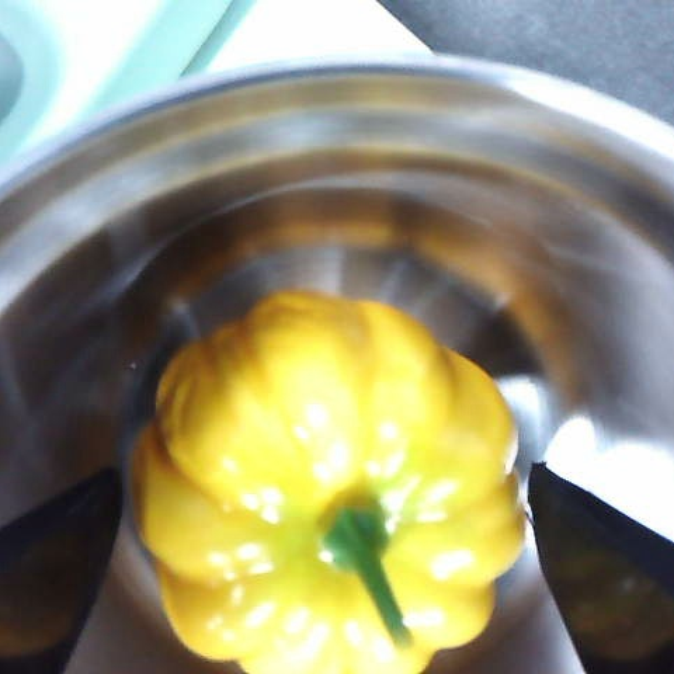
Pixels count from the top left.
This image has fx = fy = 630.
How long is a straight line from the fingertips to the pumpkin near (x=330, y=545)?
Something like 0.7 in.

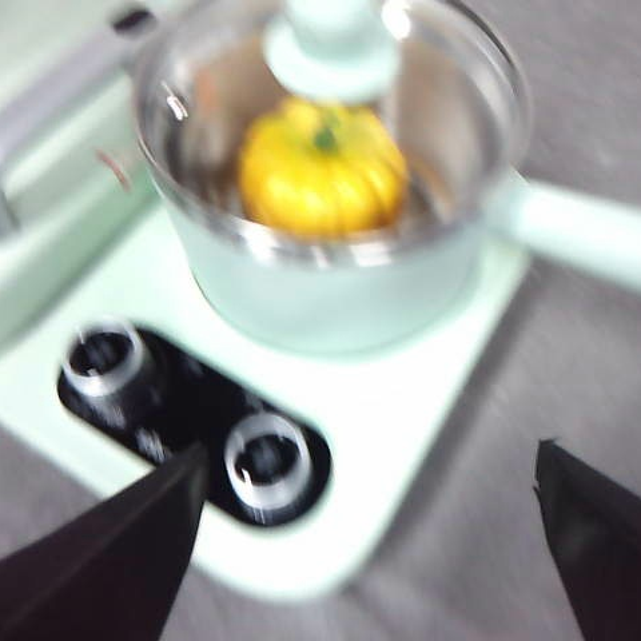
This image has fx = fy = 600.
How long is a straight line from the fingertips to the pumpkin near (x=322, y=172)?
Something like 7.1 in.

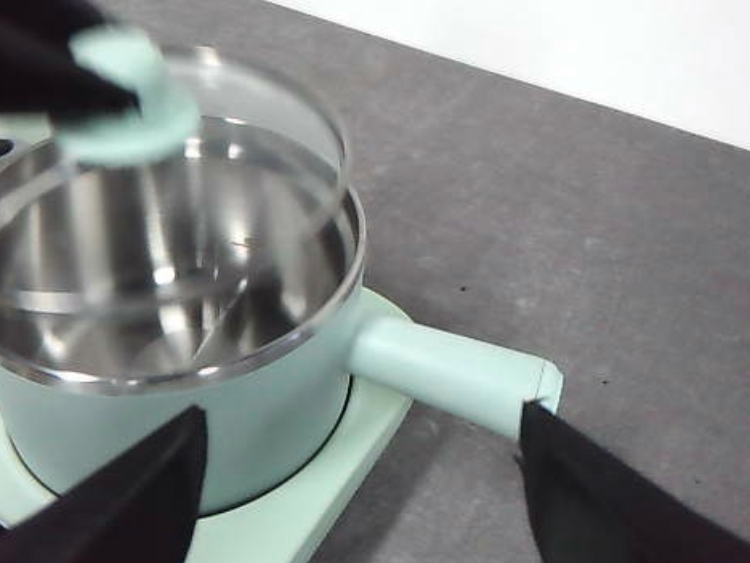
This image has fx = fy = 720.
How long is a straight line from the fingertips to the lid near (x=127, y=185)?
Something like 8.3 in.

